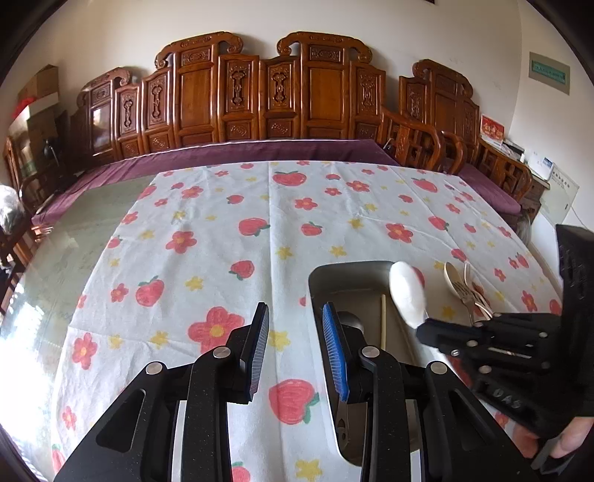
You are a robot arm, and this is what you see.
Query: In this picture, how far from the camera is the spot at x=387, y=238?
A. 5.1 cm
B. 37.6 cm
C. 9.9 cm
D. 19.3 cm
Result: B
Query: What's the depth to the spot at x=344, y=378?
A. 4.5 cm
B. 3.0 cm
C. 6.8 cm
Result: C
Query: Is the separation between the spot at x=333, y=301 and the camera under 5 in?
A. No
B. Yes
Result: A
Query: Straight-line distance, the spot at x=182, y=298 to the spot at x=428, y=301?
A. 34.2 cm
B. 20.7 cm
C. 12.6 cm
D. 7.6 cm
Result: A
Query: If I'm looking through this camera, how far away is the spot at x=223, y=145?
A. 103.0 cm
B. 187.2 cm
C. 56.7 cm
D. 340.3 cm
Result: A
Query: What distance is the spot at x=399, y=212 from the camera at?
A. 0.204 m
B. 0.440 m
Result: B
